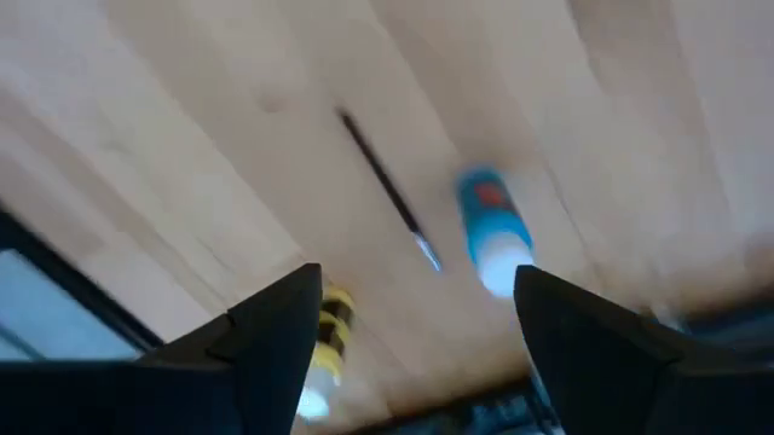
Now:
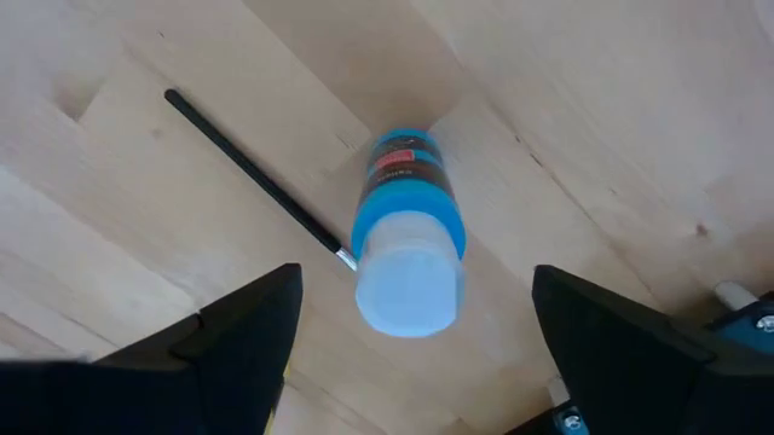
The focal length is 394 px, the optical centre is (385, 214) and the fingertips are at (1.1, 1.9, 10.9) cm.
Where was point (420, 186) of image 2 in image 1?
[512, 217]
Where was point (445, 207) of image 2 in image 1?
[523, 231]
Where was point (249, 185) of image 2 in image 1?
[375, 186]
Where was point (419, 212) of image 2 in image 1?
[512, 232]
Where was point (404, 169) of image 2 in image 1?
[500, 203]
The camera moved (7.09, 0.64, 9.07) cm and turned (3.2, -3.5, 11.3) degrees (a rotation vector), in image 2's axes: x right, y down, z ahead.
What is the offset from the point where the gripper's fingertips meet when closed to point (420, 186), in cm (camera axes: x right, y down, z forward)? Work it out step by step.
In image 1: (512, 217)
Lens distortion: small
Without the rotation = (512, 217) rotated by (-3.2, 3.5, -11.3) degrees = (539, 211)
Shift in x = 539 - 420 = 119 px
Pixels from centre = 539 - 385 = 154 px
Depth = (focal length × move right - pixels from centre × move ahead) / shift = (394 × 7.09 - 154 × 9.07) / 119 = (2793.46 - 1396.78) / 119 = 1396.68 / 119 = 11.7 cm
Right of the camera = (x - centre x) × depth / focal length = (420 - 385) × 11.7 / 394 = 1.0 cm
Down from the camera = (y - centre y) × depth / focal length = (186 - 214) × 11.7 / 394 = -0.8 cm
Offset = (right, down, depth) - fingertips = (1.0, -0.8, 11.7) - (1.1, 1.9, 10.9) = (-0.1, -2.7, 0.8) cm
Would closing now pinch that exact spot? no
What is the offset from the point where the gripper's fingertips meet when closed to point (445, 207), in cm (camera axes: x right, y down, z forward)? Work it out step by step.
In image 1: (523, 231)
Lens distortion: small
Without the rotation = (523, 231) rotated by (-3.2, 3.5, -11.3) degrees = (554, 223)
Shift in x = 554 - 445 = 109 px
Pixels from centre = 554 - 385 = 169 px
Depth = (focal length × move right - pixels from centre × move ahead) / shift = (394 × 7.09 - 169 × 9.07) / 109 = (2793.46 - 1532.83) / 109 = 1260.63 / 109 = 11.6 cm
Right of the camera = (x - centre x) × depth / focal length = (445 - 385) × 11.6 / 394 = 1.8 cm
Down from the camera = (y - centre y) × depth / focal length = (207 - 214) × 11.6 / 394 = -0.2 cm
Offset = (right, down, depth) - fingertips = (1.8, -0.2, 11.6) - (1.1, 1.9, 10.9) = (0.7, -2.1, 0.7) cm
Would closing now pinch that exact spot? maybe
